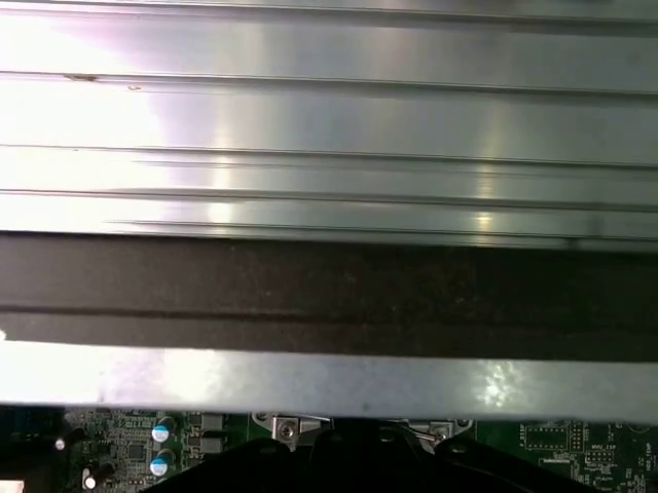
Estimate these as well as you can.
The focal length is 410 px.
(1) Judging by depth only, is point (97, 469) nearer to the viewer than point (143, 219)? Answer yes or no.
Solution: Yes
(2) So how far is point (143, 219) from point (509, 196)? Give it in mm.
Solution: 198mm
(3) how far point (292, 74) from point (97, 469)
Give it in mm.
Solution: 216mm
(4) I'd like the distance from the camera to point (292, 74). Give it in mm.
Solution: 219mm
